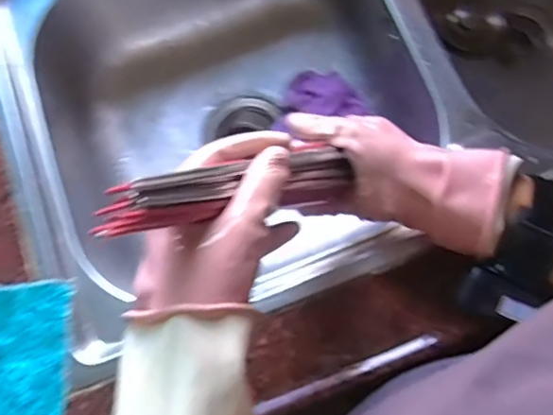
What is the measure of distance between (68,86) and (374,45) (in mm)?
337

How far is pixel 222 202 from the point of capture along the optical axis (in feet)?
0.964

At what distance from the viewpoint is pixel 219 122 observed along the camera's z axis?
0.660m

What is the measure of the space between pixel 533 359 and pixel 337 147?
212 mm

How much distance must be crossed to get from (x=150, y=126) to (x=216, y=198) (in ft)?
1.301

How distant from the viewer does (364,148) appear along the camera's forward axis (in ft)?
1.316

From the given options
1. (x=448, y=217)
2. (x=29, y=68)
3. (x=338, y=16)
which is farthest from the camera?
(x=338, y=16)

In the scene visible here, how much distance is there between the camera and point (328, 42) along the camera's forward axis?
0.641 metres

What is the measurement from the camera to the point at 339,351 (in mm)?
452

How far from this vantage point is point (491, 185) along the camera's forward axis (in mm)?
377

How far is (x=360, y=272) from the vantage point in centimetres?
45.9

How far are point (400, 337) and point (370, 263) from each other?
6.1cm

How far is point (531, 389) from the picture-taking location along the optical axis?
0.753ft

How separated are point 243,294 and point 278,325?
0.179 meters

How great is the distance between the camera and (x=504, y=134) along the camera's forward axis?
1.584ft

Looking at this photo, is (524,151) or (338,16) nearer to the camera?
(524,151)

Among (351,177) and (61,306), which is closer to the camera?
(351,177)

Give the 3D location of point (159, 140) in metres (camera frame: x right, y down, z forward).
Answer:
(-0.140, -0.082, 0.664)

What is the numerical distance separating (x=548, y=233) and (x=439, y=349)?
0.127m

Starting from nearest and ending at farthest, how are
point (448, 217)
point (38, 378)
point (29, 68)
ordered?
point (448, 217), point (38, 378), point (29, 68)

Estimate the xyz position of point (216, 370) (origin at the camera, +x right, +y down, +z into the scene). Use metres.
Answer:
(-0.027, 0.074, 0.268)

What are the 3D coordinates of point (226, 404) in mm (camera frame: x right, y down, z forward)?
(-23, 89, 271)
